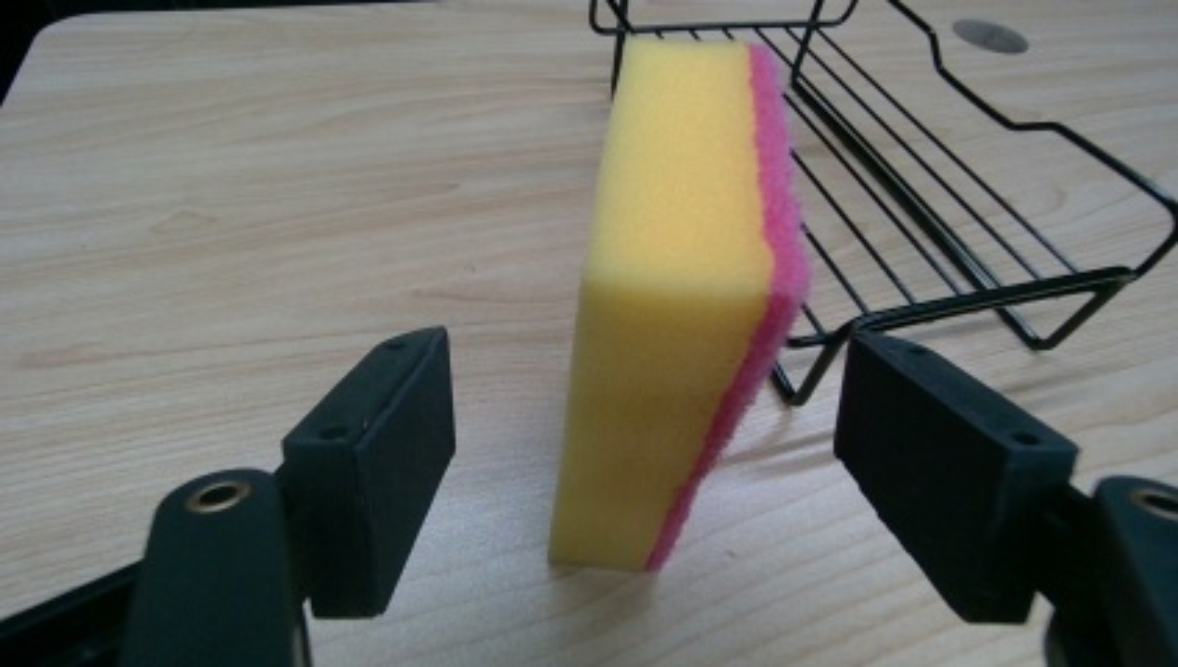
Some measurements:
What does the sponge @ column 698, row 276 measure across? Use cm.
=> ~2.8 cm
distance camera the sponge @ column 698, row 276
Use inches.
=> ~3.1 in
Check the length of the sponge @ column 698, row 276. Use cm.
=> ~12.2 cm
